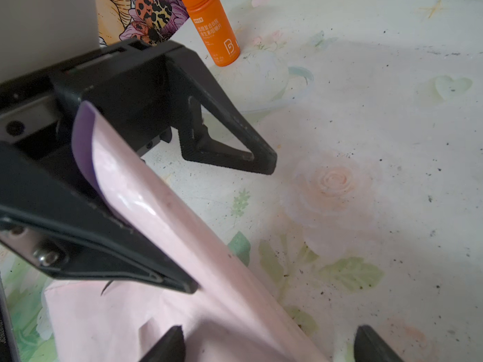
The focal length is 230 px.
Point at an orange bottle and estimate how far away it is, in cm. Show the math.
Position in the image: (201, 0)
Edge pixels: (197, 29), (226, 14)
Apparent size = √((226 − 197)² + (29 − 14)²) = 33 px
True size ≈ 5.1 cm
Depth = focal length × true size ÷ apparent size = 230 × 5.1 ÷ 33 = 35.5 cm
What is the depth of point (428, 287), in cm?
18.5
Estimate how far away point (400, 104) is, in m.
0.264
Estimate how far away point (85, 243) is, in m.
0.082
